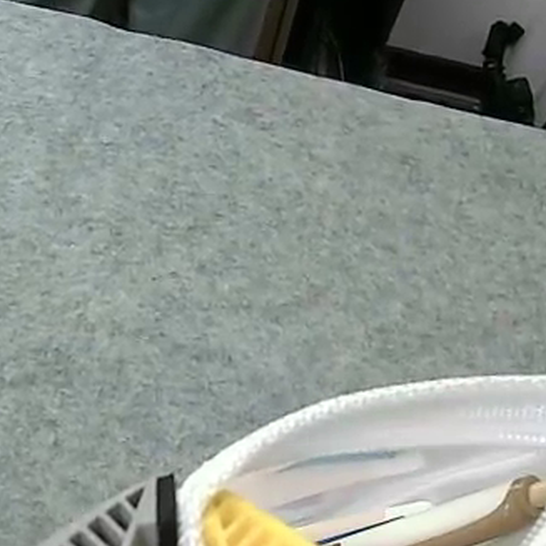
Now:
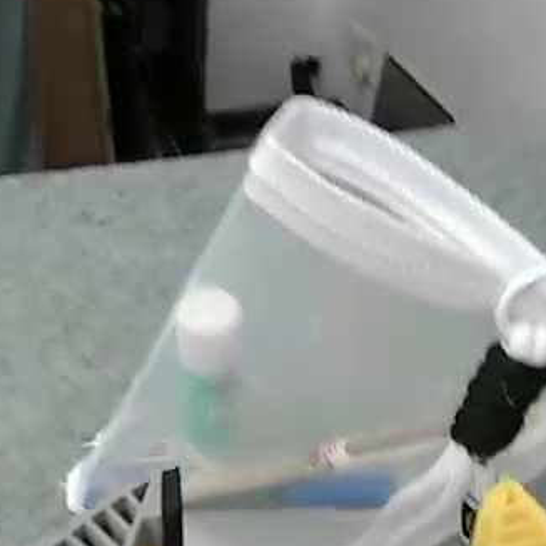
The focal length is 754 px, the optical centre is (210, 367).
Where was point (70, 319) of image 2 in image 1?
[200, 216]
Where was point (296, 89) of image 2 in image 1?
[486, 51]
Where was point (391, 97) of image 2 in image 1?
out of view
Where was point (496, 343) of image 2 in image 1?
moved
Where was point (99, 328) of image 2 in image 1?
[225, 236]
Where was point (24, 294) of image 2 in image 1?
[162, 173]
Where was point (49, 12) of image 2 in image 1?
out of view
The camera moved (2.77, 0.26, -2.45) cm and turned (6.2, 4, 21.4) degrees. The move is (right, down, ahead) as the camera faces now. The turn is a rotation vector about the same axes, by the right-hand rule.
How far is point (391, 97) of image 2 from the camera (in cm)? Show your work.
Match in image 1: out of view, so can't triangulate
Depth ≈ 149.7 cm
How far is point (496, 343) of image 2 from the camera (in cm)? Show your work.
Match in image 1: it moved, so can't triangulate
Depth ≈ 20.4 cm
